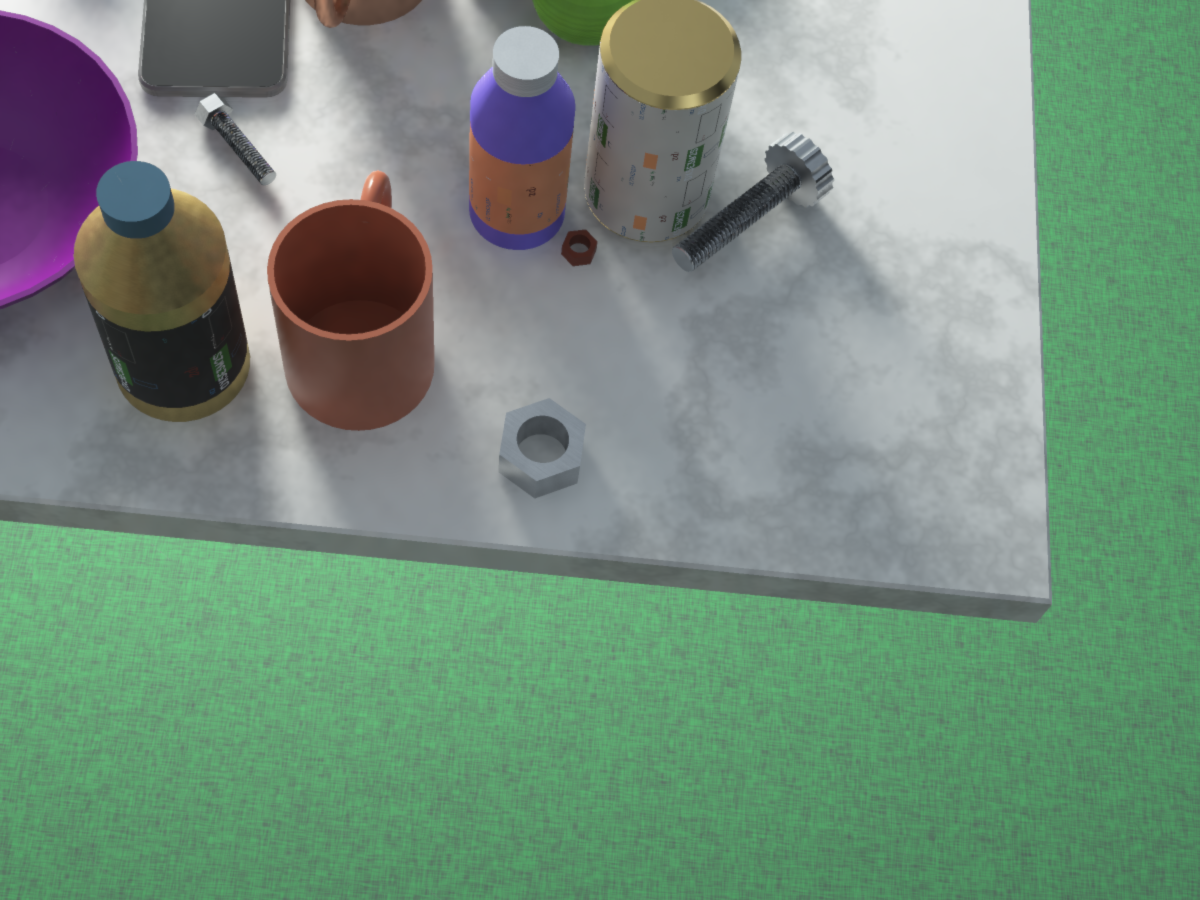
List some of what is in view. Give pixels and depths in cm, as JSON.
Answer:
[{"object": "bolt", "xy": [784, 180], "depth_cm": 91.7}, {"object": "can", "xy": [659, 116], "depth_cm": 82.3}]

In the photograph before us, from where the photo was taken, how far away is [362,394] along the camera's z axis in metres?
0.83

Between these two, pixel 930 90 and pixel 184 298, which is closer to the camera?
pixel 184 298

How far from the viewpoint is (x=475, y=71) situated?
963 mm

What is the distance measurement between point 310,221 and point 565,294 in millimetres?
149

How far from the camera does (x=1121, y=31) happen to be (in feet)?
6.93

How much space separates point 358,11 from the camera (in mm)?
960

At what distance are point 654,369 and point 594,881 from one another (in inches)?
33.93

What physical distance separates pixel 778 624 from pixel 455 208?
36.16 inches

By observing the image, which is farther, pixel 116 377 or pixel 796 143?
pixel 796 143

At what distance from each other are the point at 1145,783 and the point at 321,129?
113.4cm

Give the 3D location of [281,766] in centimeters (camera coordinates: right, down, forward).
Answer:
(-29.5, 29.4, 166.1)

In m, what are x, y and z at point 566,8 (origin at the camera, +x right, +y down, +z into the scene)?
(-0.017, -0.230, 0.935)

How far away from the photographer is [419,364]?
2.759 feet

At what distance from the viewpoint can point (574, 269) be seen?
91.4 cm

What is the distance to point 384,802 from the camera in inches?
65.09

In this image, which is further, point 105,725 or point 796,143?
point 105,725

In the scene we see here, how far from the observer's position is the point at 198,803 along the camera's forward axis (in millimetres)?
1640
